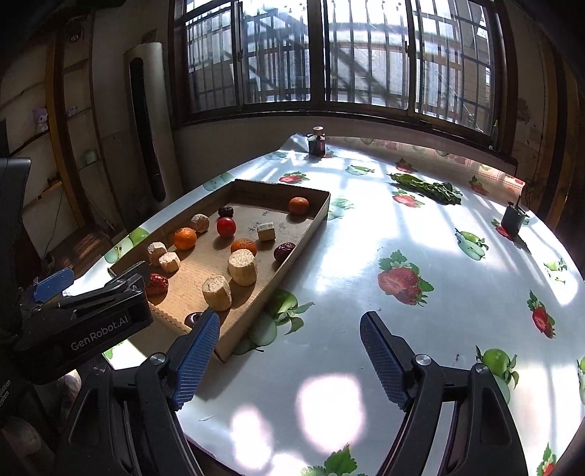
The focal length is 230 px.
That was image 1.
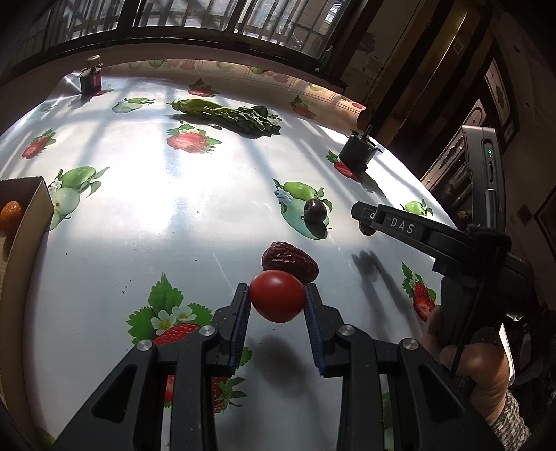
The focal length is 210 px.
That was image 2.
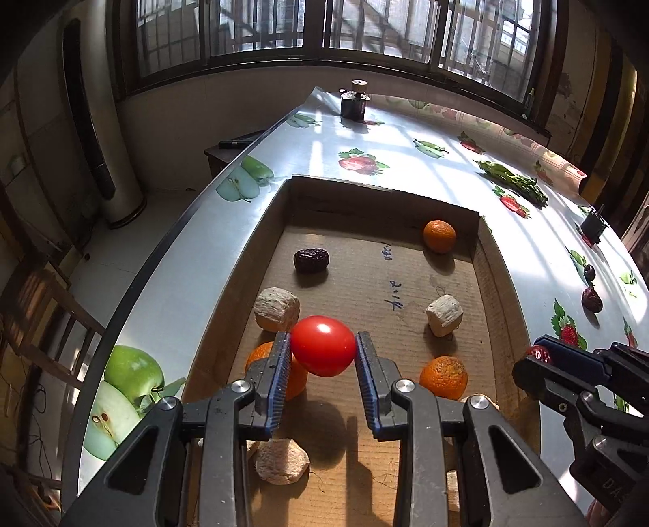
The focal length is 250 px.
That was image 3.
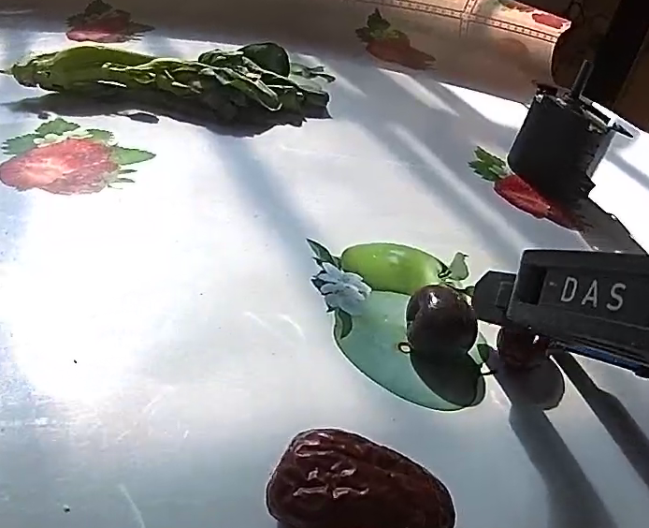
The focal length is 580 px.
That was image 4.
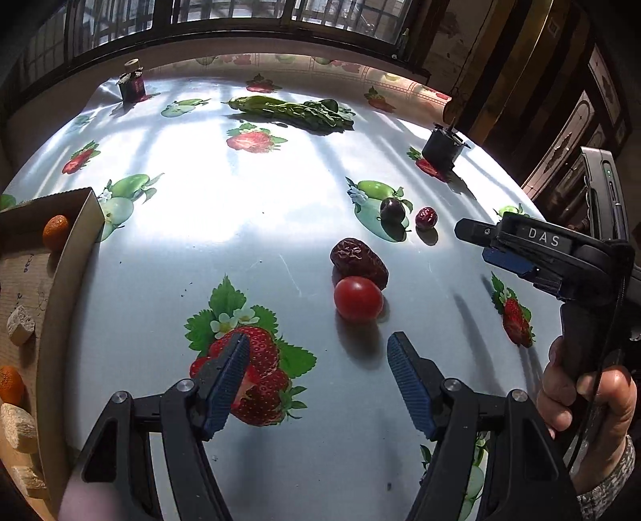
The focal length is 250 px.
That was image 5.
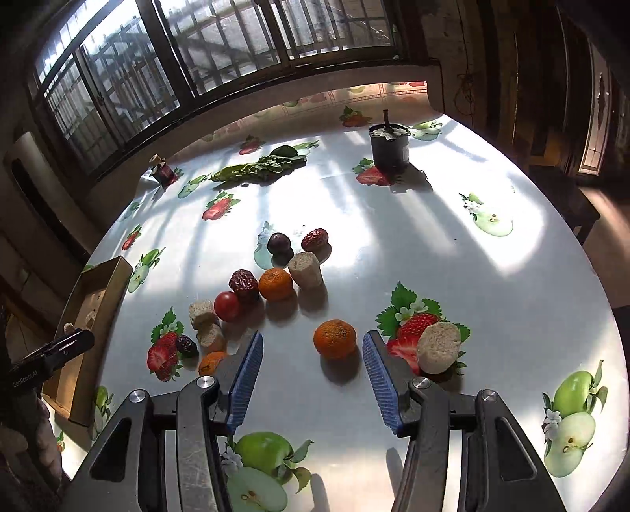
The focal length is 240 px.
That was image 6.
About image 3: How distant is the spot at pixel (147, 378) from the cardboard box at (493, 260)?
293 millimeters
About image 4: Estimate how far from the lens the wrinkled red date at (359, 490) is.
118 millimeters
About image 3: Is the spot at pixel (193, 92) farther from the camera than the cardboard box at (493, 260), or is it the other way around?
the spot at pixel (193, 92)
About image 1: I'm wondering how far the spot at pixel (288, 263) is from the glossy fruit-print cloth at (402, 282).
141 millimeters
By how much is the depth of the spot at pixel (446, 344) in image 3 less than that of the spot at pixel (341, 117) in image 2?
395 millimeters
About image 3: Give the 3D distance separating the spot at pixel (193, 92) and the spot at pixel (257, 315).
1514 millimeters
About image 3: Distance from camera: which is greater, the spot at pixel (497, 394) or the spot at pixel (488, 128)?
the spot at pixel (488, 128)
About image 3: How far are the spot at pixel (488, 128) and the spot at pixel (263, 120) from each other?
1102 millimeters
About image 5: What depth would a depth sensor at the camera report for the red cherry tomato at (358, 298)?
146 millimeters
